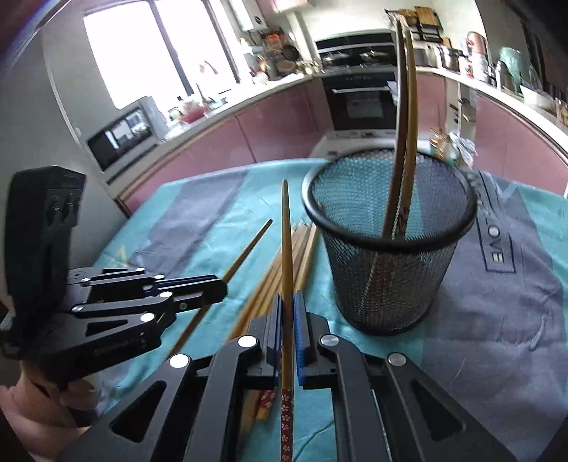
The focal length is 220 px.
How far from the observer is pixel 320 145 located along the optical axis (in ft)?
6.734

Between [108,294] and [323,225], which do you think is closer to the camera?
[323,225]

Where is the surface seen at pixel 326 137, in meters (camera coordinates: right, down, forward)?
(0.455, -1.194, 2.161)

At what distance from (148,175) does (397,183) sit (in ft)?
2.531

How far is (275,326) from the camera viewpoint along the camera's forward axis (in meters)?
0.089

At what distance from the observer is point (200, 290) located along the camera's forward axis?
145mm

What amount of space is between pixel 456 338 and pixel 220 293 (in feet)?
0.587

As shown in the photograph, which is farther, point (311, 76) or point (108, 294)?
point (311, 76)

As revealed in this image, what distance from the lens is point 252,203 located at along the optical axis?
29.5 cm

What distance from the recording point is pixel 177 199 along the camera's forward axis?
0.396 metres

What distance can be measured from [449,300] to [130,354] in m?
0.205

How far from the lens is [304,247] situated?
0.689ft

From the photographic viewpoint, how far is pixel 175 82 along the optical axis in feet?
3.862

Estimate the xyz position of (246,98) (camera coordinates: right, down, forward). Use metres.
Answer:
(-0.223, -0.855, 1.041)

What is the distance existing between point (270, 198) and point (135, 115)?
838mm

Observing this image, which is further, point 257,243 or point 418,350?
point 257,243

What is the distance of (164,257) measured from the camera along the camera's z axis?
10.89 inches

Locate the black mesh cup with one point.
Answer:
[387,256]
